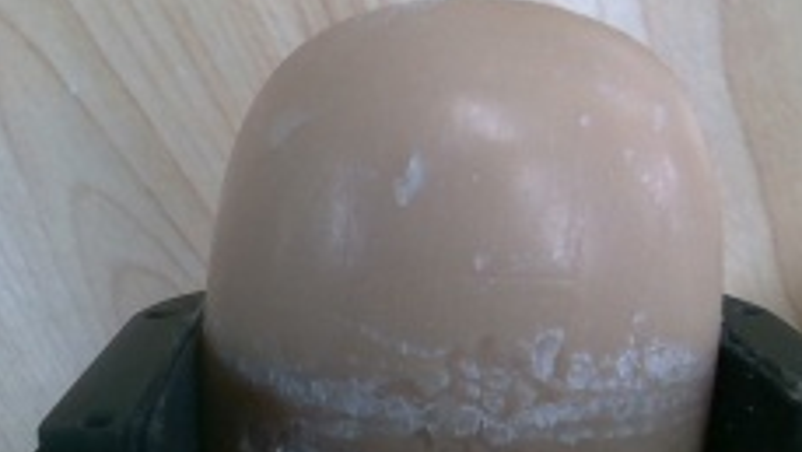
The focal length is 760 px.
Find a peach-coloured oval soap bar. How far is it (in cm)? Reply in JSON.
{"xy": [467, 278], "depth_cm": 7.1}
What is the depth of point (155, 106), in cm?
12.7
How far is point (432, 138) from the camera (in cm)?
6.9
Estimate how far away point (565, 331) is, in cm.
7.3
